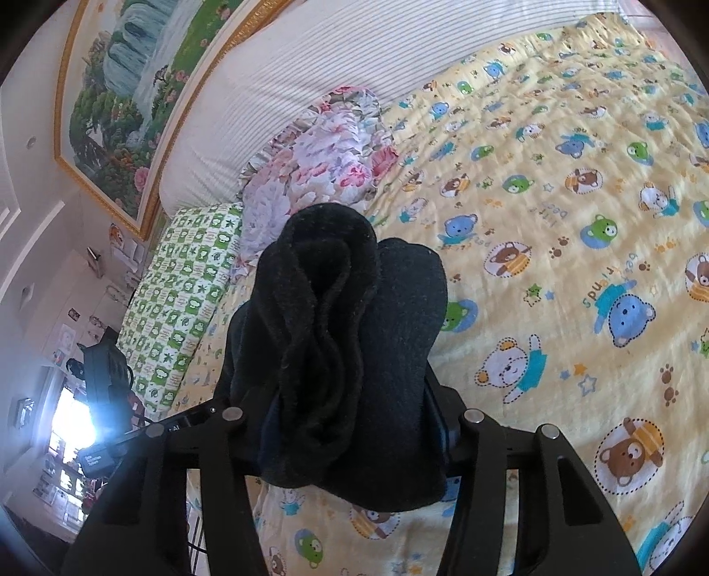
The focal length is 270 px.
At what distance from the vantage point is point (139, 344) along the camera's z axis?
1.744 ft

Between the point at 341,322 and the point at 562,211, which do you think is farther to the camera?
the point at 562,211

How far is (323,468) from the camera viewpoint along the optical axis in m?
0.078

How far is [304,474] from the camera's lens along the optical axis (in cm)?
7.6

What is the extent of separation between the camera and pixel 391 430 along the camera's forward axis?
81 mm

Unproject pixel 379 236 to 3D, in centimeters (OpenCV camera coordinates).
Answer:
(2.8, -5.9, 28.0)

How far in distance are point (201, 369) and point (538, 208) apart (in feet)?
1.856

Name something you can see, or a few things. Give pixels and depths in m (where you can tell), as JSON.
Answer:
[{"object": "pants", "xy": [346, 337], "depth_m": 0.096}, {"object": "framed painting", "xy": [129, 102]}]

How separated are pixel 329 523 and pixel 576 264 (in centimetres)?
20.0

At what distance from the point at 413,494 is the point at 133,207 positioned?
5.719 ft

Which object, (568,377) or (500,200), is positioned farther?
(500,200)

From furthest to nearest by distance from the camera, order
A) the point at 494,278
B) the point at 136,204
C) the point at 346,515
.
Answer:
the point at 136,204, the point at 494,278, the point at 346,515

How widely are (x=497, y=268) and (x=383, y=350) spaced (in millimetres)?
99

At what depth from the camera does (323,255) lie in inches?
4.43

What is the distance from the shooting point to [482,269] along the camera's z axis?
157 millimetres

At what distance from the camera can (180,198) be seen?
737 millimetres

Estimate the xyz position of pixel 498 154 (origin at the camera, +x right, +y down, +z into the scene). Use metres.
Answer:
(0.135, -0.127, 0.201)

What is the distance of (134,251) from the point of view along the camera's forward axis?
154.1cm
